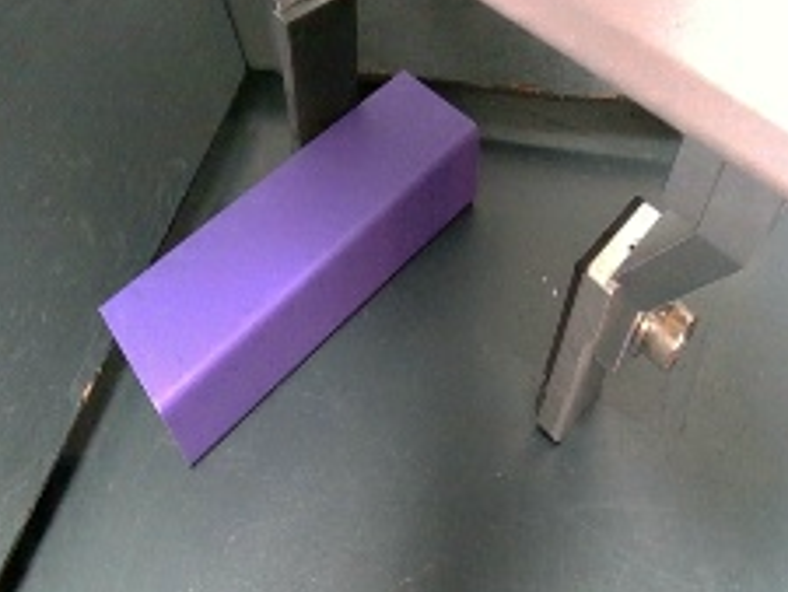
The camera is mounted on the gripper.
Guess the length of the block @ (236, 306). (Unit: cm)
Approximately 9.9 centimetres
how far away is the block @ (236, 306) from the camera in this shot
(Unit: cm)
Approximately 12.8 centimetres
